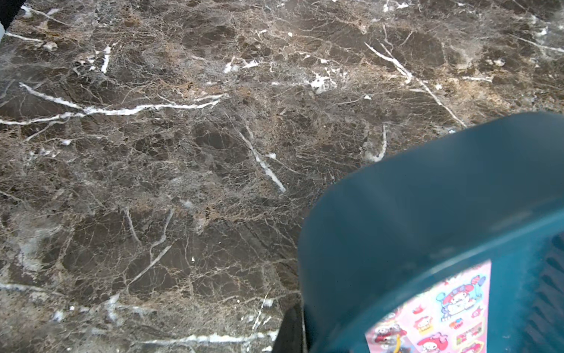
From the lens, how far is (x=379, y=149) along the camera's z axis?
28.4 centimetres

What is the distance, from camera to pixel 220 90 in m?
0.312

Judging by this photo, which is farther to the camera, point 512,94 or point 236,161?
point 512,94

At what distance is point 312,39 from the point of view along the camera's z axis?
340mm

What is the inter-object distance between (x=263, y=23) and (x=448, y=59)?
261 millimetres

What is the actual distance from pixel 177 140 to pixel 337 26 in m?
0.258

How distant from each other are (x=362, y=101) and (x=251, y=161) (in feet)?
0.505

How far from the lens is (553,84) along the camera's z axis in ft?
1.023

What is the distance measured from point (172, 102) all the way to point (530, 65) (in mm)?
485

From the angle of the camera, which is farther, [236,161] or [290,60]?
[290,60]

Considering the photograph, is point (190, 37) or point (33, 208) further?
point (190, 37)

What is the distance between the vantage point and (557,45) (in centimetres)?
33.5

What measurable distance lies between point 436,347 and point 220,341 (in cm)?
17.2

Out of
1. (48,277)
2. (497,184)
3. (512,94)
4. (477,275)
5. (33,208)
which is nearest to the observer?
(497,184)

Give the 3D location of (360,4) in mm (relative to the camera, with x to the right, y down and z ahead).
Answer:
(117, -239, 362)

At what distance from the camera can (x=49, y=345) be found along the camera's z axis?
0.227 meters

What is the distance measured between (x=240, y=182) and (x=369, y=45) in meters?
0.248

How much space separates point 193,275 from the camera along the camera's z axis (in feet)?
0.796

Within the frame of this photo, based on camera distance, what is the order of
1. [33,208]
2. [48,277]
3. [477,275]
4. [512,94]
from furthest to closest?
[512,94] → [33,208] → [48,277] → [477,275]

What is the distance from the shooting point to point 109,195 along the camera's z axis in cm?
27.0

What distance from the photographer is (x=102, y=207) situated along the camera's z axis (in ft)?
0.873

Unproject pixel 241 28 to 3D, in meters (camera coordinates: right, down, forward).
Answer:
(-0.052, -0.187, 0.346)

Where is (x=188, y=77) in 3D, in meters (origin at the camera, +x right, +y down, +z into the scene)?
(-0.112, -0.114, 0.319)
